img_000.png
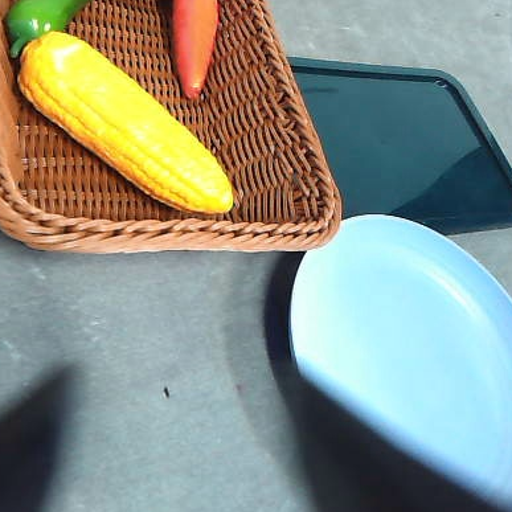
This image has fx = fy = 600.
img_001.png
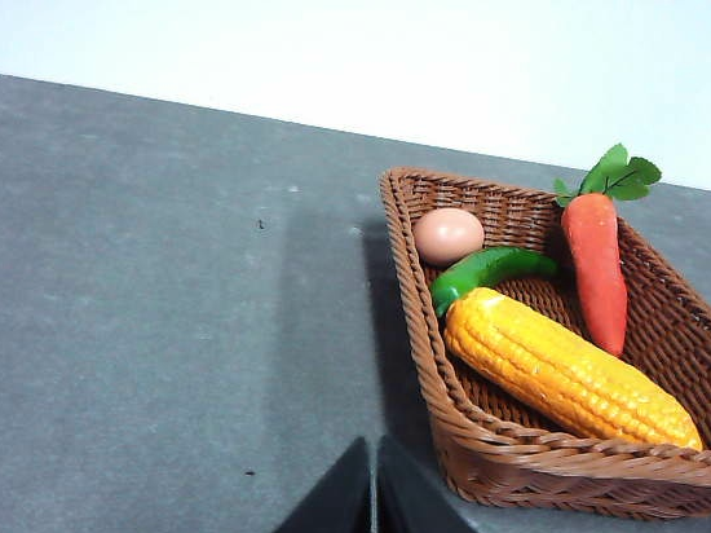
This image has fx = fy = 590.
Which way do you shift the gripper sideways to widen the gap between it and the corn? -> Left.
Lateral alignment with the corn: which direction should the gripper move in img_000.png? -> Left.
